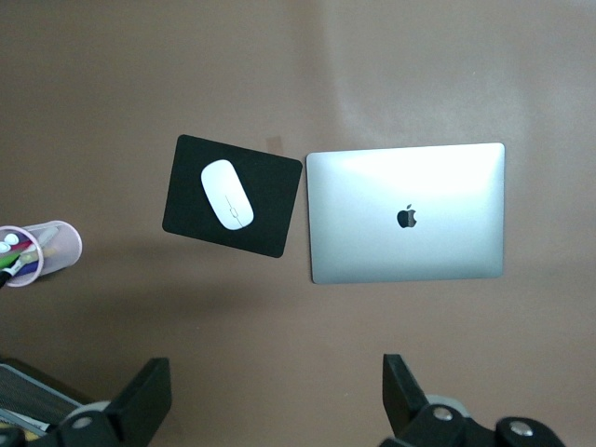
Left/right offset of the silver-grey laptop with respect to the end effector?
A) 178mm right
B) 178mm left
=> A
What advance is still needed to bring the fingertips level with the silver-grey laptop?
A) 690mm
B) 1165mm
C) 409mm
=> C
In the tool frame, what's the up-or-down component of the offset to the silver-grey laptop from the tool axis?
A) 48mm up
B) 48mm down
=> A
